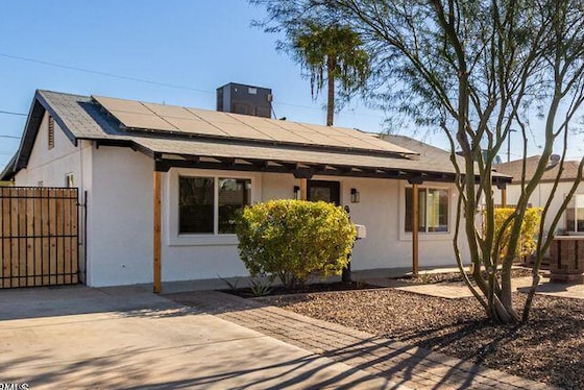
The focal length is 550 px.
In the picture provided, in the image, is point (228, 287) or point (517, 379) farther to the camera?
point (228, 287)

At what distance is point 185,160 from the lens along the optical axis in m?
9.81

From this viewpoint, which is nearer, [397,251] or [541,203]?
[397,251]

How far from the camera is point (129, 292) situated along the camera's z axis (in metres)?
9.33

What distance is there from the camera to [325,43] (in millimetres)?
7652

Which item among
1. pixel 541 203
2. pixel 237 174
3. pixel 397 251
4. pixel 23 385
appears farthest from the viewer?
pixel 541 203

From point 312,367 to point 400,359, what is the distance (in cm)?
97

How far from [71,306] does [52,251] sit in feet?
8.33

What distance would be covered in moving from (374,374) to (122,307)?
4406 mm

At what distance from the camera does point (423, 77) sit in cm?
766

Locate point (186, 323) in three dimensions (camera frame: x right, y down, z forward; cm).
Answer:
(-133, 162, 690)

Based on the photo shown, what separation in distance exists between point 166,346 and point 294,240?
146 inches

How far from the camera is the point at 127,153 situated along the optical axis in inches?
408

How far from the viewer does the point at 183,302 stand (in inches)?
330

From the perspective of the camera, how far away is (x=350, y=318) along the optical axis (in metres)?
7.39

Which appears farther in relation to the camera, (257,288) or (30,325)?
(257,288)

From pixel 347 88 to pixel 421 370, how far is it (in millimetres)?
4388

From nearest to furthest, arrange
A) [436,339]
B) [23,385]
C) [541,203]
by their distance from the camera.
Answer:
1. [23,385]
2. [436,339]
3. [541,203]

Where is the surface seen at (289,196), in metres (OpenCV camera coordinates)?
(-0.06, 0.03, 12.39)

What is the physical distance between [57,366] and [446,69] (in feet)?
19.9

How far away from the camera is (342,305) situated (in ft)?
27.5

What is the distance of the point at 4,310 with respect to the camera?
24.8 ft

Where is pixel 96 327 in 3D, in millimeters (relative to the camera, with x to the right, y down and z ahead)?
(-2341, 1591, 6563)
